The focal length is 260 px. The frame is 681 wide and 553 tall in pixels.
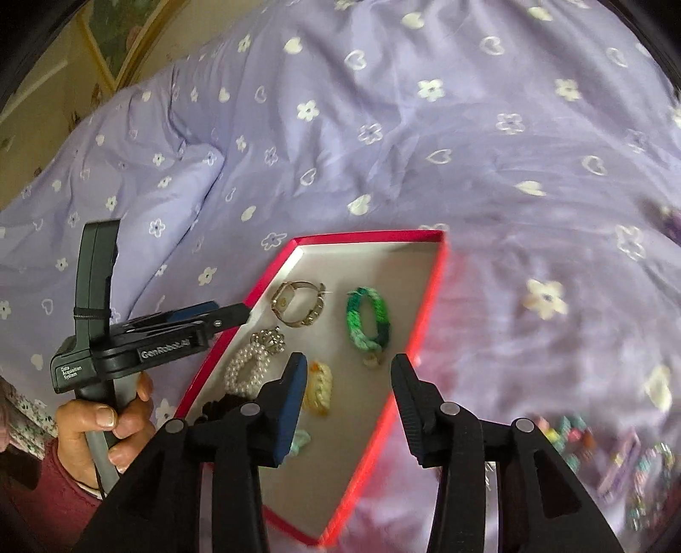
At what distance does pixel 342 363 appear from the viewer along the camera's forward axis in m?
0.22

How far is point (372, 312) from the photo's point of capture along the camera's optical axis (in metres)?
0.24

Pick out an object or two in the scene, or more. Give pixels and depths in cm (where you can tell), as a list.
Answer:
- watch [298,302]: 29.7 cm
- box [430,298]: 20.1 cm
- pearl bracelet [249,366]
- green bracelet [368,326]

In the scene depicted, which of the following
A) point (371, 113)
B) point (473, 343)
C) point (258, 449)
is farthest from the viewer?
point (371, 113)

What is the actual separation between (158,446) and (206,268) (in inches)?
17.27

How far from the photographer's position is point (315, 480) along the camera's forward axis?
155 mm

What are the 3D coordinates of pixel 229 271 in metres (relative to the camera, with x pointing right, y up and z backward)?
(-0.190, 0.034, -0.396)

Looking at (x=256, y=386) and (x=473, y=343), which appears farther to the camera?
(x=256, y=386)

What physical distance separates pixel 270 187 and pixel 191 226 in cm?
27.7

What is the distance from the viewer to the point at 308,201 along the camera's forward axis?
1.382 feet

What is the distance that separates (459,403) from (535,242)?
17.1cm

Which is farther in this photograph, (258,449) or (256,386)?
(256,386)

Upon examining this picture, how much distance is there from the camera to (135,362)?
0.374 feet

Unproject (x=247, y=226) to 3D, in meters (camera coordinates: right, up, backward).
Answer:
(-0.185, 0.124, -0.457)

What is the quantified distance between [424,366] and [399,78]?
434 millimetres

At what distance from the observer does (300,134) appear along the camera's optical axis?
448 mm

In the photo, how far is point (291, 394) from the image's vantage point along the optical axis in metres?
0.09

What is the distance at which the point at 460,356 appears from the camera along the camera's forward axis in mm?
183
